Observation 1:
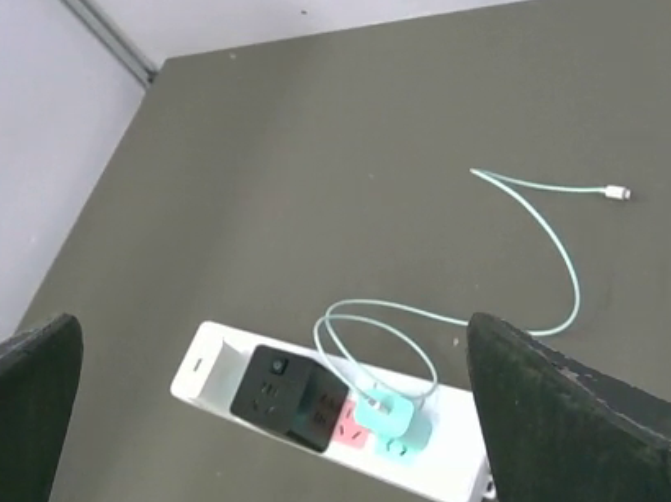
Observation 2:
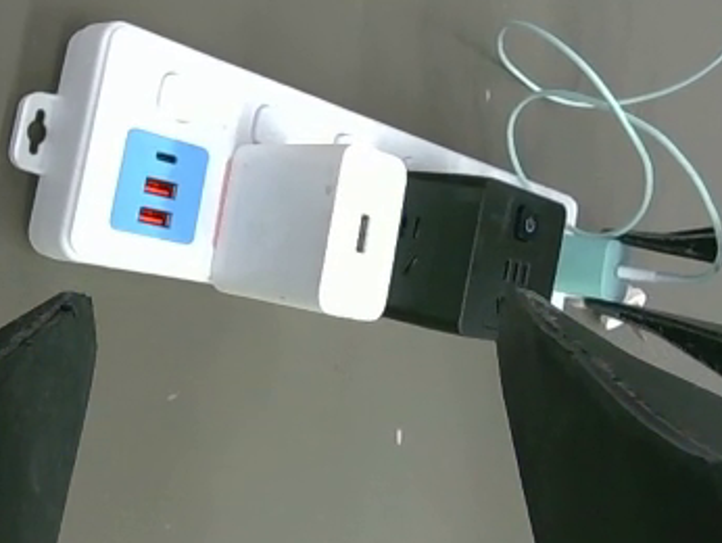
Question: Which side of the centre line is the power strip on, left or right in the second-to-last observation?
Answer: right

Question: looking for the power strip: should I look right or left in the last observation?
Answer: left

